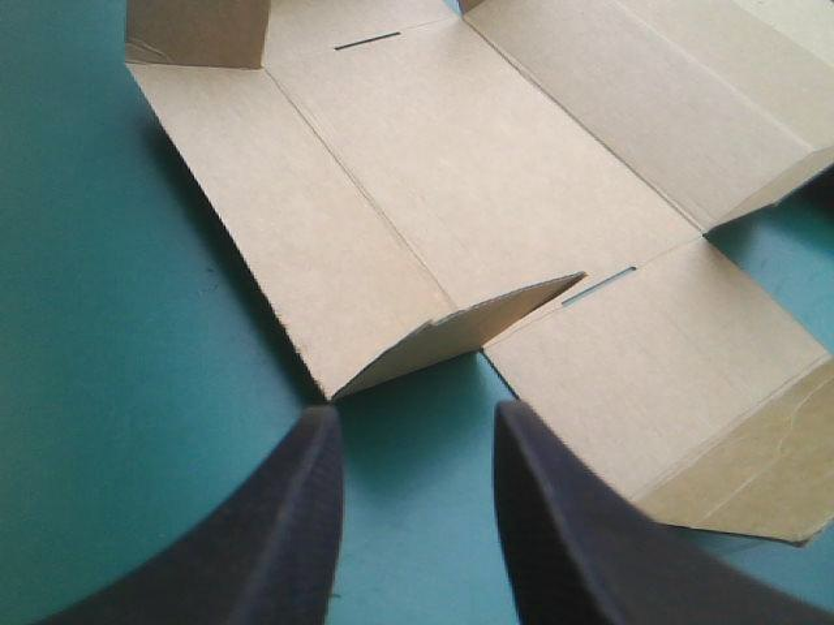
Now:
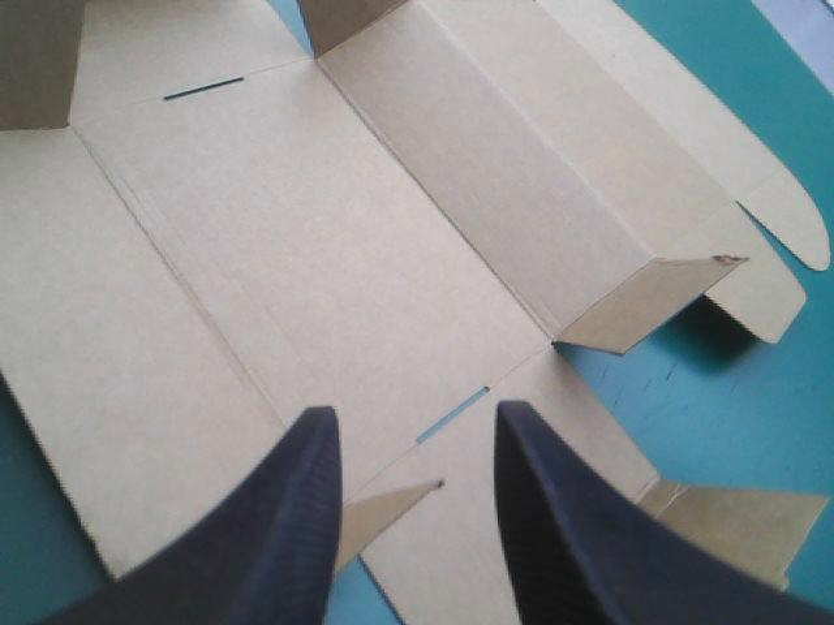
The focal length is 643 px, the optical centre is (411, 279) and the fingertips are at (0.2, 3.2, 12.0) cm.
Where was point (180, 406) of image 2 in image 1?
[351, 253]
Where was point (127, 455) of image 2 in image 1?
[309, 275]
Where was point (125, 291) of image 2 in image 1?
[307, 175]
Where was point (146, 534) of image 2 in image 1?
[325, 329]
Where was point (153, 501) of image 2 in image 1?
[331, 310]
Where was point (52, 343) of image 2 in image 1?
[253, 198]
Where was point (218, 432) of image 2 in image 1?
[382, 276]
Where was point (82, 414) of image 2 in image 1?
[275, 245]
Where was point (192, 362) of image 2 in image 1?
[359, 226]
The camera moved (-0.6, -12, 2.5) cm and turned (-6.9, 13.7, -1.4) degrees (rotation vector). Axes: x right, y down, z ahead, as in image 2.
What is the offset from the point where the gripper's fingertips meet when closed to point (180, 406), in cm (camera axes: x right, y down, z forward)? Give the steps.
In image 1: (351, 253)
Lens distortion: small
With the camera's turn undone = (351, 253) rotated by (6.9, -13.7, 1.4) degrees = (189, 167)
Parallax in y = 167 - 406 = -239 px
Pixels from centre = 167 - 279 = -112 px
Depth = (focal length × move down - pixels from centre × move ahead) / parallax = (643 × (-12) - (-112) × 2.5) / (-239) = (-7716 - (-280)) / (-239) = -7436 / (-239) = 31.1 cm
Right of the camera = (x - centre x) × depth / focal length = (180 - 411) × 31.1 / 643 = -11.2 cm
Down from the camera = (y - centre y) × depth / focal length = (406 - 279) × 31.1 / 643 = 6.1 cm
From the fingertips = (right, down, depth) - fingertips = (-11.2, 6.1, 31.1) - (0.2, 3.2, 12.0) = (-11.4, 2.9, 19.1) cm
Would closing now pinch that exact spot? no
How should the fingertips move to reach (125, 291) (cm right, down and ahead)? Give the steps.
In image 1: (307, 175)
Lens distortion: small
With the camera's turn undone = (307, 175) rotated by (6.9, -13.7, 1.4) degrees = (138, 78)
Parallax in y = 78 - 291 = -213 px
Pixels from centre = 78 - 279 = -201 px
Depth = (focal length × move down - pixels from centre × move ahead) / parallax = (643 × (-12) - (-201) × 2.5) / (-213) = (-7716 - (-502.5)) / (-213) = -7213.5 / (-213) = 33.9 cm
Right of the camera ≈ -14.9 cm
Down from the camera ≈ 0.6 cm
From the fingertips = (right, down, depth) - fingertips = (-14.9, 0.6, 33.9) - (0.2, 3.2, 12.0) = (-15.1, -2.6, 21.9) cm
Would closing now pinch that exact spot? no
